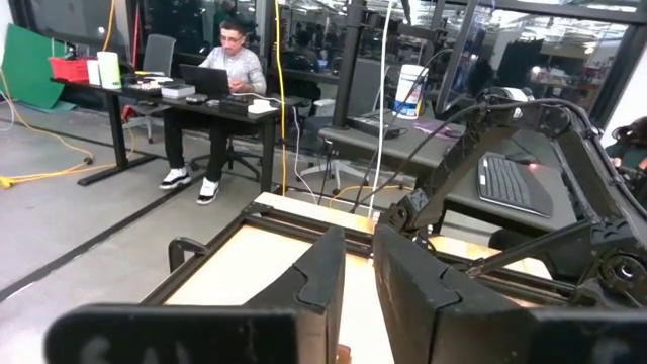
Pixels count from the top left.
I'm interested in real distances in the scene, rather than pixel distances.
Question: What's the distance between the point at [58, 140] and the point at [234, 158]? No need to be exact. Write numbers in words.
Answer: Two hundred one centimetres.

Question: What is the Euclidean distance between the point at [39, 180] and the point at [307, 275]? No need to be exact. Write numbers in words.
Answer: Three hundred thirty-seven centimetres.

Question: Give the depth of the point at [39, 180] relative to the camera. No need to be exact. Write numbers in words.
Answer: Two hundred fifty-seven centimetres.

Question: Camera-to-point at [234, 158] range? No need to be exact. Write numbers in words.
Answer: Two hundred ninety-four centimetres.

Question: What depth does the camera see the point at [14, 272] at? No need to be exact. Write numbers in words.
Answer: One hundred sixty-six centimetres.

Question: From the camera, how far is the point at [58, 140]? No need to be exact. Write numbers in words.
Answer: Three hundred thirty-five centimetres.

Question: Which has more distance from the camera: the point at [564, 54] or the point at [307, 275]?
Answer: The point at [564, 54].

